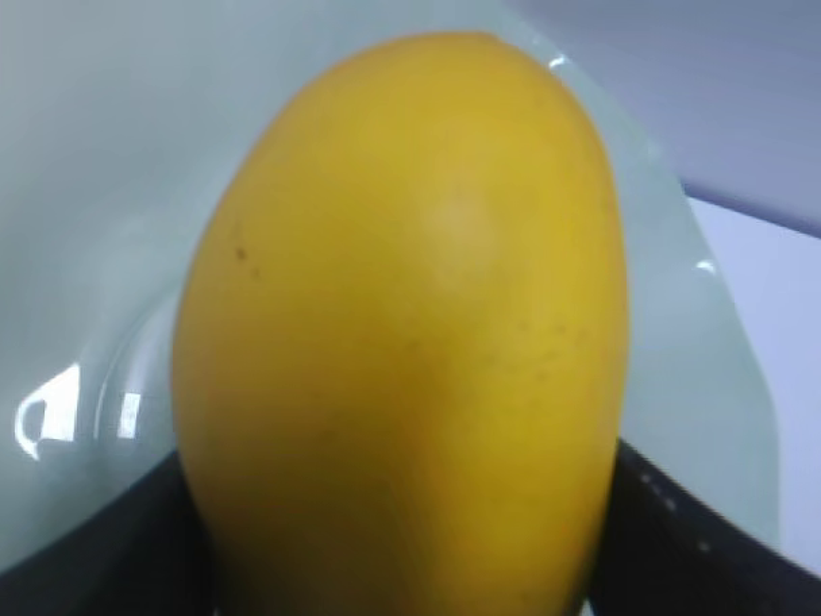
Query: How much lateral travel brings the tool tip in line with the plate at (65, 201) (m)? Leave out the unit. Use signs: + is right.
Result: -0.079
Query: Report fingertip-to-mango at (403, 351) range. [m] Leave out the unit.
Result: 0.055
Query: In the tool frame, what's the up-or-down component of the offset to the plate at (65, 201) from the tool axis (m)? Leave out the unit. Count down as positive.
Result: -0.038
